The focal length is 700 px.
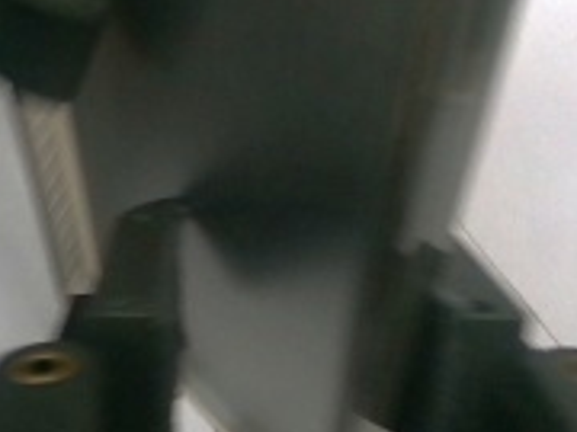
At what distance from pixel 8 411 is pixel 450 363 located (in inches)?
1.83

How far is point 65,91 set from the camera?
3.78 inches

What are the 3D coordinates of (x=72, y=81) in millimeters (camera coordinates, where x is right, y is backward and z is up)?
(-30, -95, 19)

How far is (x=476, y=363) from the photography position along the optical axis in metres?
0.08

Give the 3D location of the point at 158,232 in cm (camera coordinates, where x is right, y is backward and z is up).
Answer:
(-1.8, -9.5, -0.2)

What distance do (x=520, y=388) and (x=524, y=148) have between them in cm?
17.2

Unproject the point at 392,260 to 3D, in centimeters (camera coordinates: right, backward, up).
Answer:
(1.1, -7.9, -0.5)

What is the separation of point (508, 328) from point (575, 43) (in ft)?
0.68

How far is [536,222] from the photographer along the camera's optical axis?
0.716 ft

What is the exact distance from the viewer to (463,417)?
0.08m

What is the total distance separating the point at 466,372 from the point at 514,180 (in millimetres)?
160

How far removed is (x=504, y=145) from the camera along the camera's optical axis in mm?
235

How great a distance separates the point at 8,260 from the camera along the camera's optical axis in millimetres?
230

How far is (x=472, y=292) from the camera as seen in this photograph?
82 mm

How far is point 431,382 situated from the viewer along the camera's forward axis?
0.268 ft

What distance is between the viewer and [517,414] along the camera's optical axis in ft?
0.24
